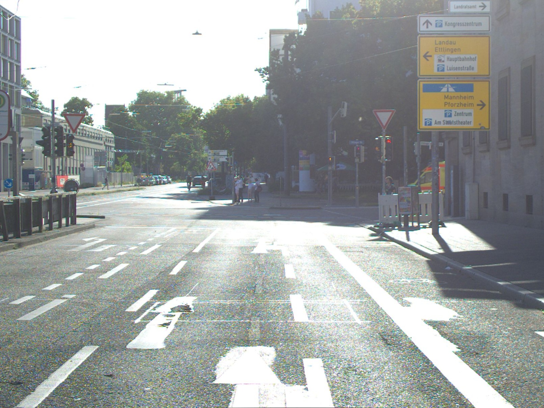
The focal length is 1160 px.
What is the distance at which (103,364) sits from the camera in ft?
31.5

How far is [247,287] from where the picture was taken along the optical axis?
16517 mm

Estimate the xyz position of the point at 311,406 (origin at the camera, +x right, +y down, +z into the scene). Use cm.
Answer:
(27, 135, 786)

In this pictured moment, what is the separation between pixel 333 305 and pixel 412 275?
15.2ft

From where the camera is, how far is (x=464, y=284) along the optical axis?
17.4m

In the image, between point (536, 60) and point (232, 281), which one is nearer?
point (232, 281)

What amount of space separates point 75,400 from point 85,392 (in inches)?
8.8

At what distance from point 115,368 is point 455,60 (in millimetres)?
23769

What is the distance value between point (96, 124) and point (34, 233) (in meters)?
14.7

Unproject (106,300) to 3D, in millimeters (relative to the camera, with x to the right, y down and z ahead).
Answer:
(-2085, 1208, 14678)

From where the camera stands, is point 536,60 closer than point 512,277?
No

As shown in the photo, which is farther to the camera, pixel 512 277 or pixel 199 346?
pixel 512 277

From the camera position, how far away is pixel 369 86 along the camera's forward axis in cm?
7742

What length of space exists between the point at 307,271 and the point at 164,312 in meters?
6.20

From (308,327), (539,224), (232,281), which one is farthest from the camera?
(539,224)

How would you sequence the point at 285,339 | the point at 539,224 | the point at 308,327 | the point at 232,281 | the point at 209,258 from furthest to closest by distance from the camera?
the point at 539,224 → the point at 209,258 → the point at 232,281 → the point at 308,327 → the point at 285,339

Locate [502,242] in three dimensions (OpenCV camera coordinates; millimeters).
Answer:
(5012, 833, 25251)

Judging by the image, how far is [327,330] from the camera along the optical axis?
11.9 metres

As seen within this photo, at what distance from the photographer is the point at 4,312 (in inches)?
521

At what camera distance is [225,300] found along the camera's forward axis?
1475 centimetres

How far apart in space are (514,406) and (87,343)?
4.42 metres

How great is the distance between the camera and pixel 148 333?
38.2ft

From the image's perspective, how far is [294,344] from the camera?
10.8m
